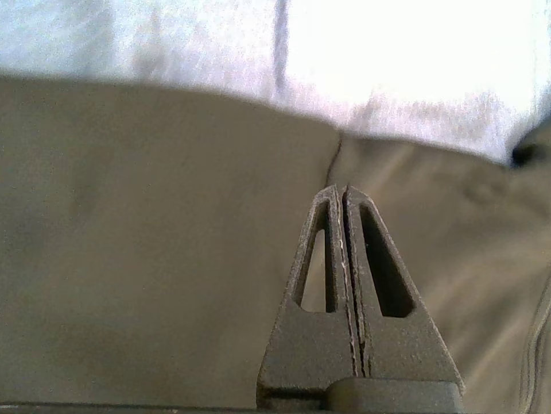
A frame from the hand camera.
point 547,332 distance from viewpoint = 321 mm.
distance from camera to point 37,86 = 161 mm.
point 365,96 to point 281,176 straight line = 86 mm.
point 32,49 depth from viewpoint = 165 mm.
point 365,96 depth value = 235 mm.
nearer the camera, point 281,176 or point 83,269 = Point 83,269.
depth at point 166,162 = 179 mm.
